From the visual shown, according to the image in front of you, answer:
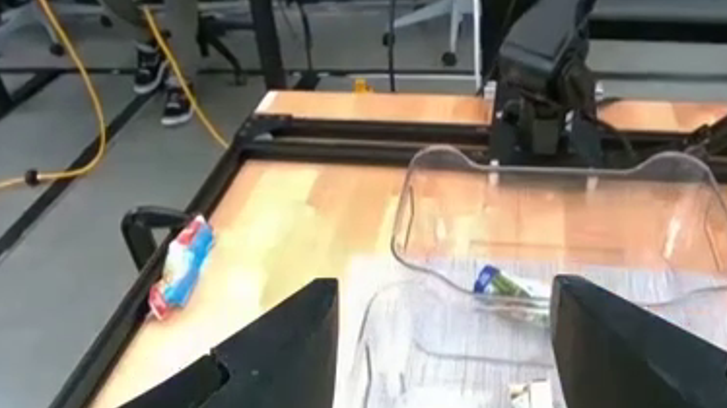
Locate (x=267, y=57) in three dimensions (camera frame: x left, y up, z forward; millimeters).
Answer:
(383, 585, 2506)

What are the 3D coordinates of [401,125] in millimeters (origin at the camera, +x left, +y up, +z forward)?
(-49, 102, 816)

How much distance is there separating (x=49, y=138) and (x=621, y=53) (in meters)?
2.66

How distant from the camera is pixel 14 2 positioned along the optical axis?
150.00 inches

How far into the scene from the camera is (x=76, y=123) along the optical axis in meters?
2.94

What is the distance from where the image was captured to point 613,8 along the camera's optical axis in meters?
0.93

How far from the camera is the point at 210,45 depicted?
3294 mm

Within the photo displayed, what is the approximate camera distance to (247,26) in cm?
326.2

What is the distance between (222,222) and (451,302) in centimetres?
28.4

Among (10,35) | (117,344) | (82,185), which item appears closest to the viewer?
(117,344)

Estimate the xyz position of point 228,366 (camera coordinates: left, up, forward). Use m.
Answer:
(0.015, -0.018, 0.071)

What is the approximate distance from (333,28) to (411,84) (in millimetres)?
850

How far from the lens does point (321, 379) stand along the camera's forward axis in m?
0.09

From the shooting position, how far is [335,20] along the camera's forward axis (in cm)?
361.2

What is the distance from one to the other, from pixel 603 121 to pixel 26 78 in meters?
3.43

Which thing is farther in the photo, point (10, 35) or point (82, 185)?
point (10, 35)

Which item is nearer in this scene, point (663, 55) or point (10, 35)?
point (663, 55)

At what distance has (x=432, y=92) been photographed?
2774 millimetres

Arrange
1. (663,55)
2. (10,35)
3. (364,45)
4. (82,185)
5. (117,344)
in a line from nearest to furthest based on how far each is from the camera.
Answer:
(117,344), (82,185), (663,55), (364,45), (10,35)

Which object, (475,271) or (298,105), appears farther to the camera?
(298,105)

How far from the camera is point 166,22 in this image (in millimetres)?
2324

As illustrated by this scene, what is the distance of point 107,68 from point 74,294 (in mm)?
1854

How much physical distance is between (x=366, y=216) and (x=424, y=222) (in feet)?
0.22
